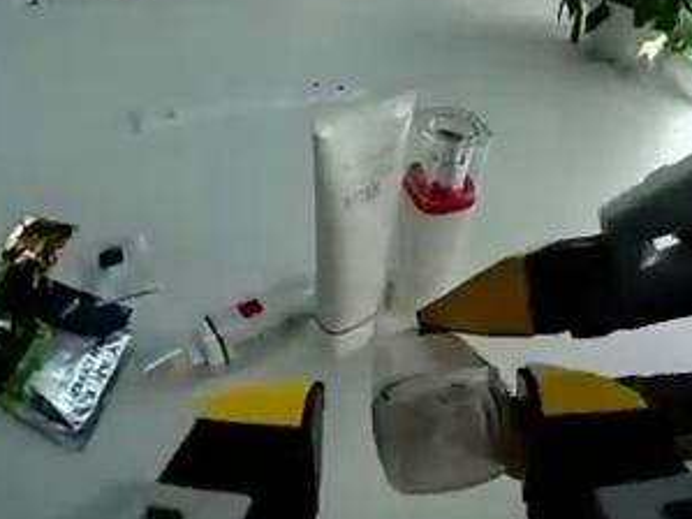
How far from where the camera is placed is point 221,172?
1.537ft

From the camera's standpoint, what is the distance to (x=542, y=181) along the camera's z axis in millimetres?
503

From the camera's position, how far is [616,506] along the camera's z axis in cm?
5.9

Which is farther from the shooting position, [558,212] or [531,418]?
[558,212]

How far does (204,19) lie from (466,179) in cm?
69.0

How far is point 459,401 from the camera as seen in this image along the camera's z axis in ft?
0.35

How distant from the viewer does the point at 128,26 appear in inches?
28.13

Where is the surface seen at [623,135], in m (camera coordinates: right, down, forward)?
(0.396, -0.165, 0.601)

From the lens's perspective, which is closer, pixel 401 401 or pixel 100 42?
pixel 401 401

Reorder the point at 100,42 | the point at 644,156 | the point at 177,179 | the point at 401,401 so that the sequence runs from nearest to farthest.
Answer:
the point at 401,401, the point at 177,179, the point at 644,156, the point at 100,42

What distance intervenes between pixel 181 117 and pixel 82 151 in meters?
0.13

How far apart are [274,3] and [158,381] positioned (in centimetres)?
78.1

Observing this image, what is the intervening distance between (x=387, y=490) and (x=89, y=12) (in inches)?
36.46

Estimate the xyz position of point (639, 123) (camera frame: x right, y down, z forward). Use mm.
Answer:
(452, -194, 633)

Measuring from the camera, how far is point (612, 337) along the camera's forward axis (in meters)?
0.36

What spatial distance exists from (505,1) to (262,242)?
1.00 meters

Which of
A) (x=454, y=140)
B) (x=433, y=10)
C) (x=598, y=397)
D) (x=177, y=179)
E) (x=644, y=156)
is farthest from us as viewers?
(x=433, y=10)

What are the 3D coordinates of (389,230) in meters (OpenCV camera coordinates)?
(0.025, -0.017, 0.280)

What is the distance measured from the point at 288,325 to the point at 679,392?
28.4 centimetres

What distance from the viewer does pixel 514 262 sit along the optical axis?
0.12 meters

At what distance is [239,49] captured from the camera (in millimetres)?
675

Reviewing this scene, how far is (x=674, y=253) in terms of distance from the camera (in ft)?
0.28
